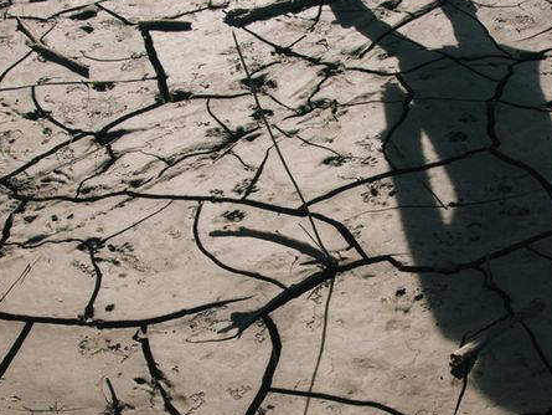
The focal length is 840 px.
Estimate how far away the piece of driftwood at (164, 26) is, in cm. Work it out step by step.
Opposite edges: (136, 25), (192, 25)
Physical span ~ 23.4 cm
Span in pixels = 192 - 136 = 56 px
Depth = focal length * physical span / span in pixels = 840 * 23.4 / 56 = 351.0 cm
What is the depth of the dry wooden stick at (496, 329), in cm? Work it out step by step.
Opposite edges: (451, 374), (538, 300)
Physical span ~ 28.6 cm
Span in pixels = sqrt((538 - 451)**2 + (374 - 300)**2) = 114 px
Depth = focal length * physical span / span in pixels = 840 * 28.6 / 114 = 210.7 cm
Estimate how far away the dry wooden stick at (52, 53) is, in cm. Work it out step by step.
Opposite edges: (16, 27), (89, 78)
Physical span ~ 35.5 cm
Span in pixels = sqrt((89 - 16)**2 + (78 - 27)**2) = 89 px
Depth = focal length * physical span / span in pixels = 840 * 35.5 / 89 = 335.1 cm
